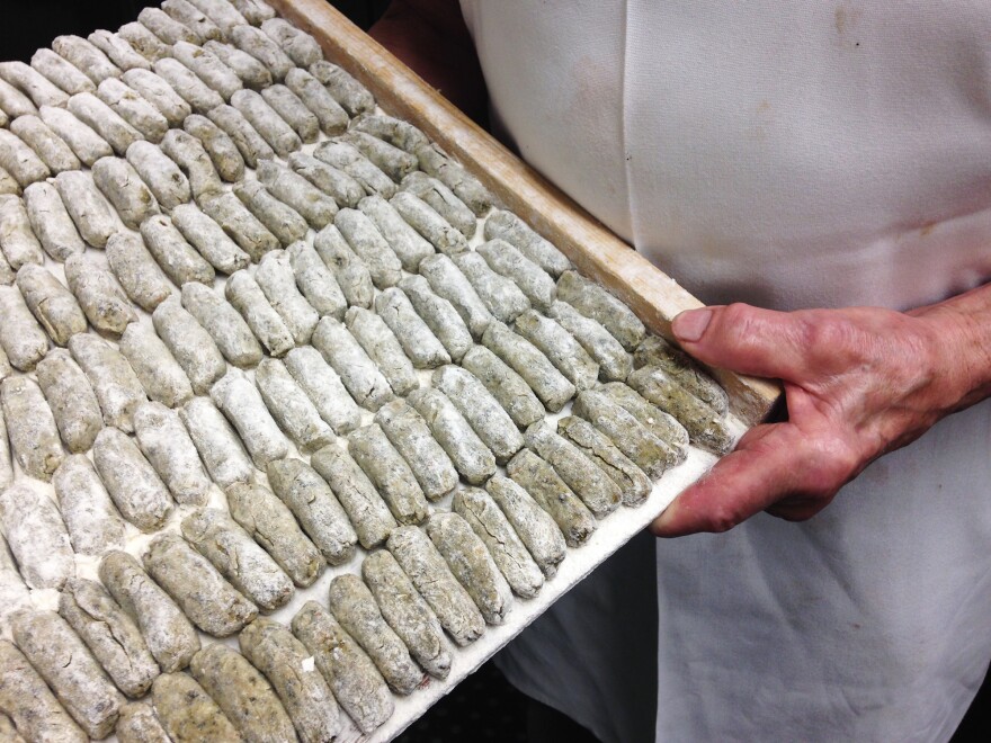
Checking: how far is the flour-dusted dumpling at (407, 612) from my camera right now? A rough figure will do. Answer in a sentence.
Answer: The distance between the lens and the flour-dusted dumpling at (407, 612) is 47 cm.
